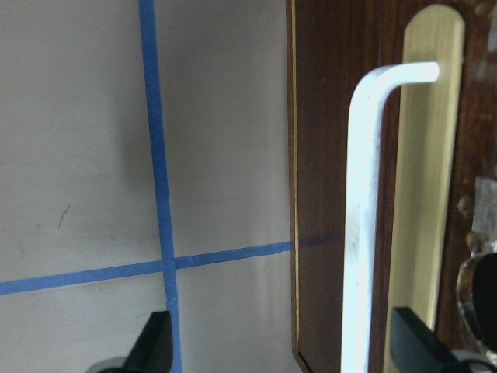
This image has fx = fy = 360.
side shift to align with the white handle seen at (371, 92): Right by 3.3 cm.
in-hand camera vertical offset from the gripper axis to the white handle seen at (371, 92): Up by 9.5 cm.
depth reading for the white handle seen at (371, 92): 13.5 cm.
